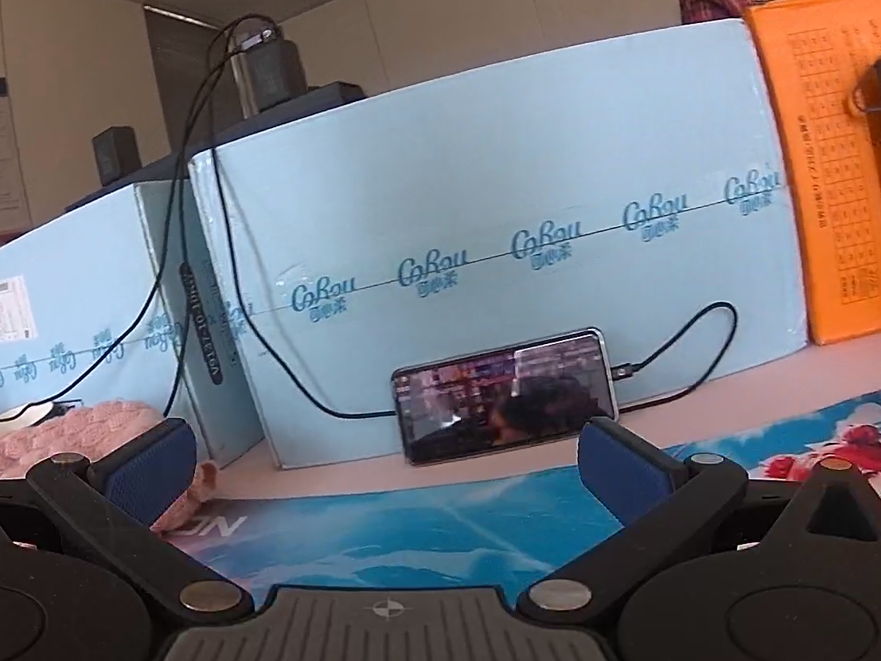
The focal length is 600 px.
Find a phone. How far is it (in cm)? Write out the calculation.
Pixel: (533, 392)
Edges: (399, 420), (610, 376)
Apparent size = sqrt((610 - 399)^2 + (420 - 376)^2) = 216 px
Real size: about 16.4 cm
Depth = focal length * real size / apparent size = 600 * 16.4 / 216 = 45.6 cm
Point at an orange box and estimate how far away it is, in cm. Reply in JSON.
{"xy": [821, 47], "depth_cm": 36.2}
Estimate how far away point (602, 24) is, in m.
3.543
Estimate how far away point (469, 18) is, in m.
3.847
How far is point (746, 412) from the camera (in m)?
0.350
